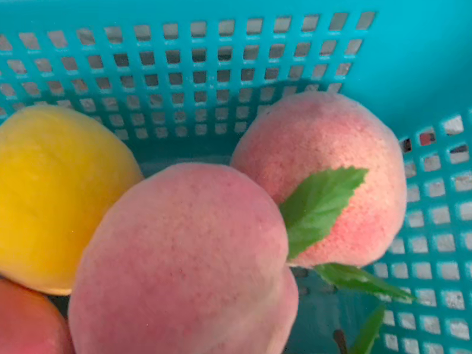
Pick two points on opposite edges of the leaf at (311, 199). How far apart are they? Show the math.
Actual size ≈ 1.6 cm
Edges: (297, 186), (335, 221)
Size in the image = √((335 − 297)² + (221 − 186)²) = 52 px
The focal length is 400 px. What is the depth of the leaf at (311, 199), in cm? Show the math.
Distance = focal length × actual size ÷ size in the image = 400 × 1.6 ÷ 52 = 12.3 cm
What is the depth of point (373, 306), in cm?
20.9
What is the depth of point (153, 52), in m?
0.16
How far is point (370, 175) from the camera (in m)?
0.14
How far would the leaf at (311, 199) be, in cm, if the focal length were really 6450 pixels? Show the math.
Distance = focal length × actual size ÷ size in the image = 6450 × 1.6 ÷ 52 = 198.5 cm
